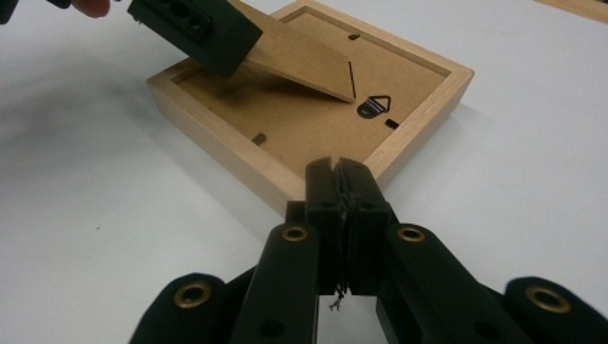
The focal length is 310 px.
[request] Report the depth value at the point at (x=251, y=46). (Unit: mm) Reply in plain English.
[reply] The distance between the lens and the point at (x=251, y=46) is 116 mm.
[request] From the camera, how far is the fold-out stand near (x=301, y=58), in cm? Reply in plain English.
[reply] The z-distance from the camera to the fold-out stand near (x=301, y=58) is 14.6 cm.
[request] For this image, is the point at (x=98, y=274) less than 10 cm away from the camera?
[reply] no
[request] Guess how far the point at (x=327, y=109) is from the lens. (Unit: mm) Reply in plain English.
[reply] Looking through the camera, the point at (x=327, y=109) is about 148 mm away.
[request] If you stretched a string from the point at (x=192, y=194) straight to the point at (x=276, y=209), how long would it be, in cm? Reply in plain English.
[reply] Between the point at (x=192, y=194) and the point at (x=276, y=209), the distance is 4.3 cm.
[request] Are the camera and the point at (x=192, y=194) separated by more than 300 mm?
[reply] no
